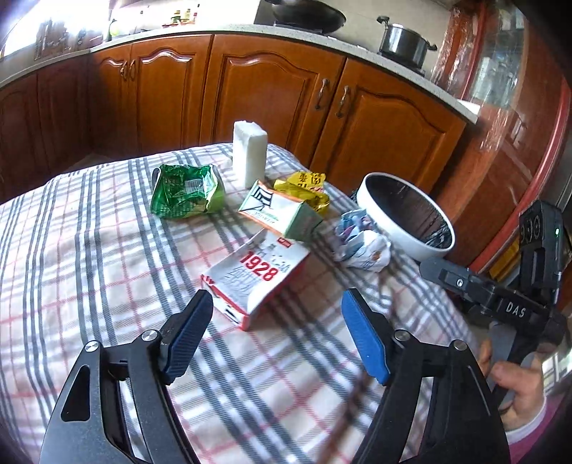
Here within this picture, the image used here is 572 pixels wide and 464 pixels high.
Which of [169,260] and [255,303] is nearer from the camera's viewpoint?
[255,303]

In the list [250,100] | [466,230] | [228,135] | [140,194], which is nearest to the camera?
[140,194]

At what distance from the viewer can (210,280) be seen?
150 mm

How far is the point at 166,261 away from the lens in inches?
7.27

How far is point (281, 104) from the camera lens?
2.088ft

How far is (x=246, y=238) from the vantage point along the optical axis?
227 mm

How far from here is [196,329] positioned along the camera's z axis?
0.09m

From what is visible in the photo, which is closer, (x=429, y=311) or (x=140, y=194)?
(x=429, y=311)

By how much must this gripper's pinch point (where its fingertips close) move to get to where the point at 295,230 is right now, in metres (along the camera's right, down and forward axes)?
(0.016, -0.039, 0.048)

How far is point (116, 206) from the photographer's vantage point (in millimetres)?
214

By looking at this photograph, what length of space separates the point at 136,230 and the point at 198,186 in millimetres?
86

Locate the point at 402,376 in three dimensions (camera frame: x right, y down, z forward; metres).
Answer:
(0.039, 0.044, 0.050)

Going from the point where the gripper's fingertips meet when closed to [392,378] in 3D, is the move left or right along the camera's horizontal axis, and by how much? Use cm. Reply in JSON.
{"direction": "right", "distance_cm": 3.8}

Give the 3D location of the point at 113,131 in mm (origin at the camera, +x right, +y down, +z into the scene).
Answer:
(-889, -567, 871)

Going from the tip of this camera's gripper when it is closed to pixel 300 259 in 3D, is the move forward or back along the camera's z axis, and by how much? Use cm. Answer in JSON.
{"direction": "forward", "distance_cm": 5.3}

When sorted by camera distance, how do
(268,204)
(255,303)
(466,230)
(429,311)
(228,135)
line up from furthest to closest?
(228,135), (466,230), (429,311), (268,204), (255,303)

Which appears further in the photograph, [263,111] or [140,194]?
[263,111]

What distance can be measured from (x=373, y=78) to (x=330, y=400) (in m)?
0.74

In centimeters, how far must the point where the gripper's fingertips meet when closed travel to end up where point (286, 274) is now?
4.0

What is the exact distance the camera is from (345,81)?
0.53 m

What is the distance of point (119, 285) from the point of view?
15.3 cm

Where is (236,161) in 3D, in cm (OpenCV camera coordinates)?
(-5.3, -9.9, 28.5)

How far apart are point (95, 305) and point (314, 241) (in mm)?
232

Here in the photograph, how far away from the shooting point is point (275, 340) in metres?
0.16

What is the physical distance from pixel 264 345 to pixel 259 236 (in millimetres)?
91

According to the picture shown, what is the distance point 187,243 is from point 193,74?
766 mm

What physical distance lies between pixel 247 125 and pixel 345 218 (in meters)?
0.17
